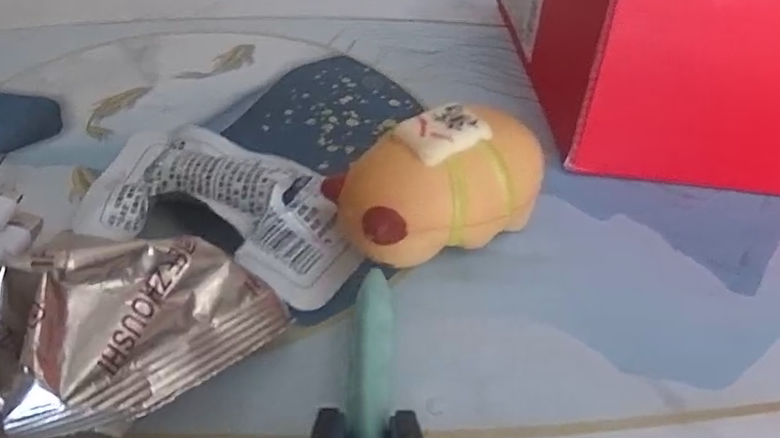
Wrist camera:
the yellow toy seen at (458, 174) width, estimated: 45 millimeters.
direct distance the yellow toy seen at (458, 174)–the silver foil bag seen at (75, 335): 120 millimeters.
estimated depth of the red box seen at (672, 61): 241 millimeters.
further back: the silver foil bag seen at (75, 335) or the yellow toy seen at (458, 174): The yellow toy.
